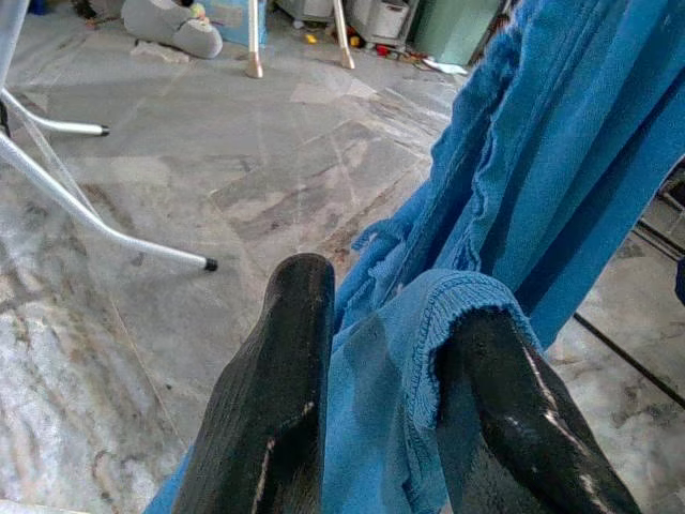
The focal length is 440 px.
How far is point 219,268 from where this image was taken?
0.983m

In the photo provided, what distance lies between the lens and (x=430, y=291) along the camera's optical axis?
0.076m

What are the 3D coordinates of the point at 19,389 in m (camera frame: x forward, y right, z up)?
(0.704, -0.532, -0.215)

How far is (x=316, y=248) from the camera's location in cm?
111.4

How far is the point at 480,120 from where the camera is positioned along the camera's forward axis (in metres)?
0.132

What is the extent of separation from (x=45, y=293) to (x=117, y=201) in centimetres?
28.8

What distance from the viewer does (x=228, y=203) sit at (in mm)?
1136

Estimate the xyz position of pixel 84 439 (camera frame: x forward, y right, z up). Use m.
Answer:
(0.678, -0.412, -0.286)

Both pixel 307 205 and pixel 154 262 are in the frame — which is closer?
pixel 154 262

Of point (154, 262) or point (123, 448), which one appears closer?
point (123, 448)

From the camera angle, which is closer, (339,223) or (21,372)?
(21,372)

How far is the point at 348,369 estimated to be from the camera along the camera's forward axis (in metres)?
0.111

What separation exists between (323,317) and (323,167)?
4.402 ft

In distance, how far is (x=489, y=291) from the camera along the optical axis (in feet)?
0.238

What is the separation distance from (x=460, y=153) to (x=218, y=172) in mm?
1163

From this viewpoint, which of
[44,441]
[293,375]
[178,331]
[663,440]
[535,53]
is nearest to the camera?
[293,375]

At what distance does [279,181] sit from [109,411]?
754 millimetres

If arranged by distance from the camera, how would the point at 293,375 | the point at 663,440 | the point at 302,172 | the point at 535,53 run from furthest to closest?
the point at 302,172, the point at 663,440, the point at 535,53, the point at 293,375

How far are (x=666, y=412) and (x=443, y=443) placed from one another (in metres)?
1.338

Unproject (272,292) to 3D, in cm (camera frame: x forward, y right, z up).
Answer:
(8.5, -1.5, -0.7)

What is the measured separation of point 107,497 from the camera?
0.634m

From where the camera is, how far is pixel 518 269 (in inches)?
5.31

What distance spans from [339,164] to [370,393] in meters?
1.361
